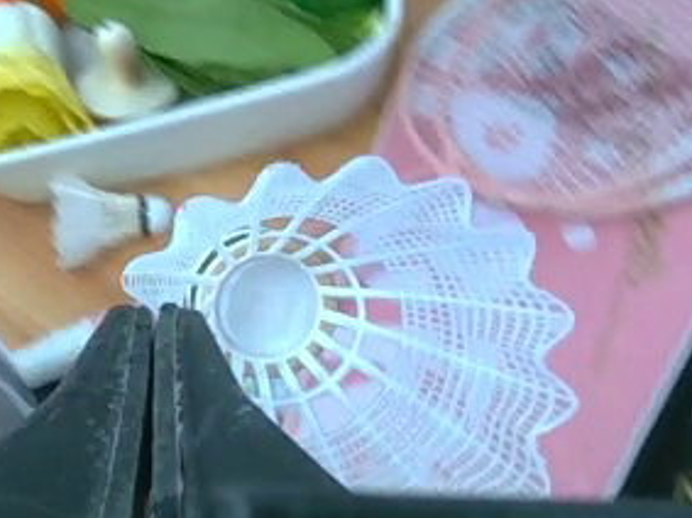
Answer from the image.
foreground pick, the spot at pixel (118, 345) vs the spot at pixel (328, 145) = The spot at pixel (118, 345).
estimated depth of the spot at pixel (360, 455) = 0.582 m.
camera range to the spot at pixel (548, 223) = 0.657 m.
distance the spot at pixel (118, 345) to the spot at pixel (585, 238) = 0.549 m.
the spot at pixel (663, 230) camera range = 0.636 m.
